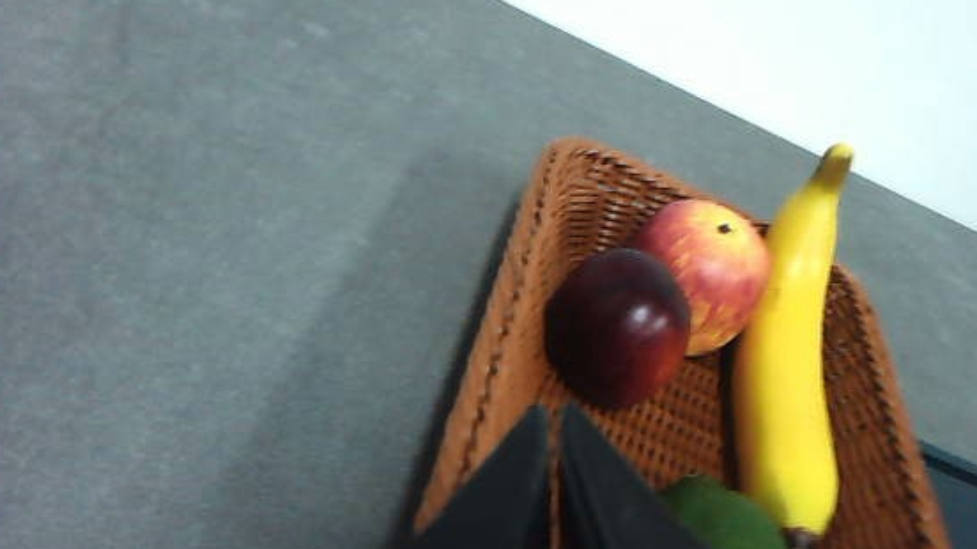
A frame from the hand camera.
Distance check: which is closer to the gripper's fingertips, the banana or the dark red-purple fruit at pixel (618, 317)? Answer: dark red-purple fruit
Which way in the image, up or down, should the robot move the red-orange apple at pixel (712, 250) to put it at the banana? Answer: down
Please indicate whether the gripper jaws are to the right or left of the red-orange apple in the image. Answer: left
